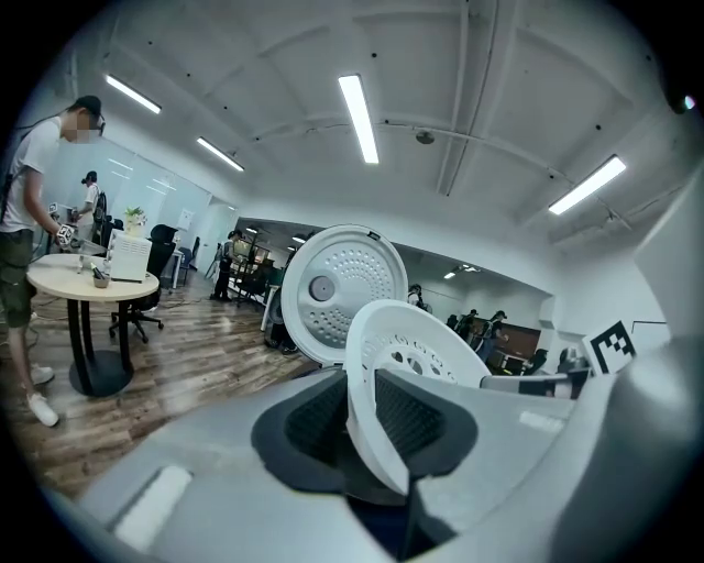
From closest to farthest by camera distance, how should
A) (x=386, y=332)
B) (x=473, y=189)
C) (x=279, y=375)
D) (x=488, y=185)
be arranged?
1. (x=386, y=332)
2. (x=279, y=375)
3. (x=488, y=185)
4. (x=473, y=189)

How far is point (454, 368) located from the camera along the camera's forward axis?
16.9cm

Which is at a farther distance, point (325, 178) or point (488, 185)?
point (325, 178)

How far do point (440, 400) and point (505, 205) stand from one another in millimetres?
3791

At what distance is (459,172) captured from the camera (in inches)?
82.64

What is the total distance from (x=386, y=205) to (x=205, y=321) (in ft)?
11.955

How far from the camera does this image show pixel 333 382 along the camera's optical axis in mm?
85

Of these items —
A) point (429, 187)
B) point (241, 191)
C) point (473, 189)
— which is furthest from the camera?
point (241, 191)

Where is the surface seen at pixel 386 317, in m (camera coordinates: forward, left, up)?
(0.158, -0.027, -0.028)

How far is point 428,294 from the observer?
5527 mm

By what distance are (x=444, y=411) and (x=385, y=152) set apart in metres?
3.449

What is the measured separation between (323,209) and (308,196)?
60.9 centimetres

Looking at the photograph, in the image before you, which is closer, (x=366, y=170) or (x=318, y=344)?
(x=318, y=344)

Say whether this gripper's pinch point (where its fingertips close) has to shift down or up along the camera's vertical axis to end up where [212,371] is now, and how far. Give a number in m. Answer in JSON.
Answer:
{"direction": "down", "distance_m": 0.704}

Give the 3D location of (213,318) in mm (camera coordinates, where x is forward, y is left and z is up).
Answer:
(2045, 2201, -463)

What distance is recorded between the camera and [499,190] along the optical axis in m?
2.058

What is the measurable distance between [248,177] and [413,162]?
4.763 metres

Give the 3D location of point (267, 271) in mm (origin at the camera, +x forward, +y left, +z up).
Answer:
(3444, 2028, 381)

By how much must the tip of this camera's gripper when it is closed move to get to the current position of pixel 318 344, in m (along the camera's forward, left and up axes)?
(0.168, 0.078, -0.046)

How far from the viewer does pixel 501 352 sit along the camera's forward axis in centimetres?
291.0

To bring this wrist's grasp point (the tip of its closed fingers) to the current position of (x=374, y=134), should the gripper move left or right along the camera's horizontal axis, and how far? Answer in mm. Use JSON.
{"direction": "right", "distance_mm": 172}

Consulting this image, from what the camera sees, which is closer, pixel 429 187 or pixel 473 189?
pixel 473 189

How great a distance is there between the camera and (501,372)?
90.05 inches

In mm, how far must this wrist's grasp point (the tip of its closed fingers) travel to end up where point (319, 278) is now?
186

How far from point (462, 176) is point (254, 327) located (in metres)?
4.160

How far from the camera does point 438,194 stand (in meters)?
2.763

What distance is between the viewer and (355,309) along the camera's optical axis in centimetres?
31.8
